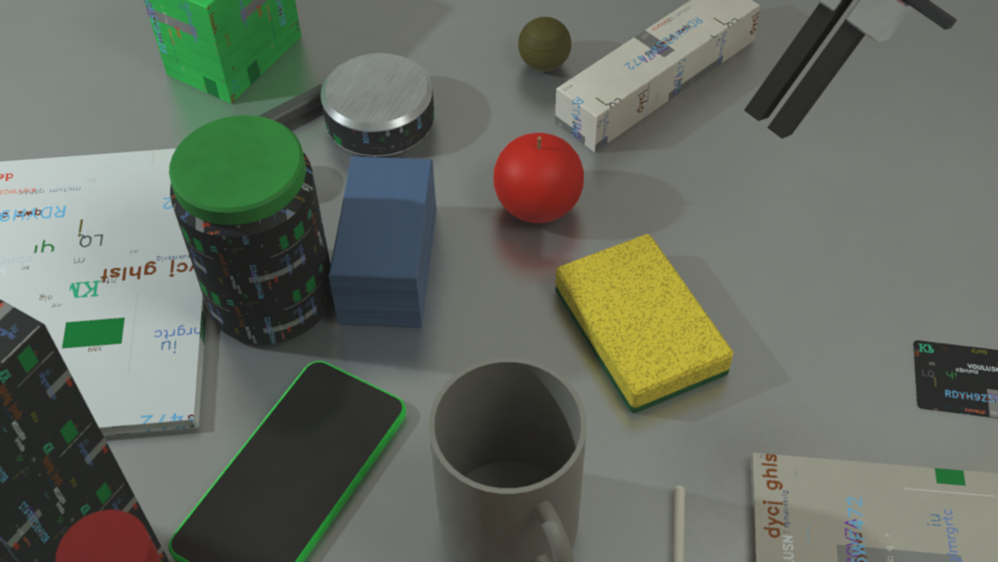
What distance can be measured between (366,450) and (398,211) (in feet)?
0.536

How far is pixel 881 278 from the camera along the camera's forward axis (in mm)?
839

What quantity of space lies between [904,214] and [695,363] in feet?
0.738

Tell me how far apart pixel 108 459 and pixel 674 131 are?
1.734 ft

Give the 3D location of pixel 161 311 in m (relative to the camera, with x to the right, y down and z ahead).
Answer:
(-0.229, 0.021, 0.815)

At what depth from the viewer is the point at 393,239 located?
0.793 m

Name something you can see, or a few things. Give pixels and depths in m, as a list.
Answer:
- sponge (642, 322): 0.787 m
- phone (292, 471): 0.741 m

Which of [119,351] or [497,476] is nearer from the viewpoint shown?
[497,476]

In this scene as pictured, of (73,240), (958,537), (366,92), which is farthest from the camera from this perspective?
(366,92)

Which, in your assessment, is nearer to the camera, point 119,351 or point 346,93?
point 119,351

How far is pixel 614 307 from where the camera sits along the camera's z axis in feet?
2.610

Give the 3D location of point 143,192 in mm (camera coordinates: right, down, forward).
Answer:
(-260, -65, 883)

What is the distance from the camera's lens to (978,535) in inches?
27.89

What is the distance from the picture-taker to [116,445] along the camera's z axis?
76.4 cm

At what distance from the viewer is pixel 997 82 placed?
0.959 metres

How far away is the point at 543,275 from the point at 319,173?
194 mm

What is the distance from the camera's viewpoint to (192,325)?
31.81 inches

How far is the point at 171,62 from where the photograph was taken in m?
0.956
